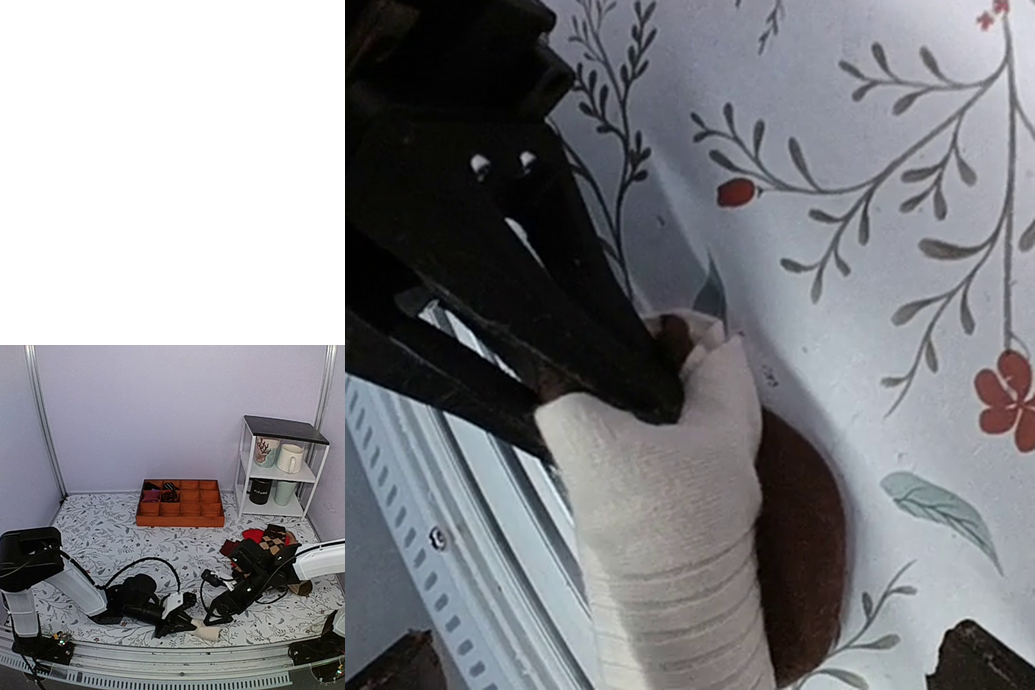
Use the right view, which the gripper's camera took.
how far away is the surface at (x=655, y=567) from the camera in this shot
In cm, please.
10.8 cm

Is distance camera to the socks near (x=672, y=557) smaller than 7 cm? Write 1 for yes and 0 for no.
0

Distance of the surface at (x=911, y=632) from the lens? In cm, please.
12.0 cm

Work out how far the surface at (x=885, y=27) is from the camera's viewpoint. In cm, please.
11.6 cm

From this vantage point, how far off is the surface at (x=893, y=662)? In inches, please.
4.8 in

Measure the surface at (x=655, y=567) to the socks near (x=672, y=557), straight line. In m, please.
0.004 m

